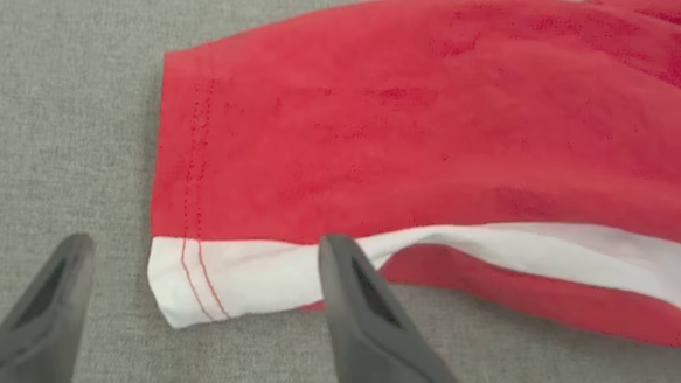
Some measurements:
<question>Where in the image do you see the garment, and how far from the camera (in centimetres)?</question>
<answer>(480,113), 22 cm</answer>
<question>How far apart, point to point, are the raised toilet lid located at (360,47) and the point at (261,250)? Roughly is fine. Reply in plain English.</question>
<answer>This photo doesn't show any raised toilet lid.</answer>
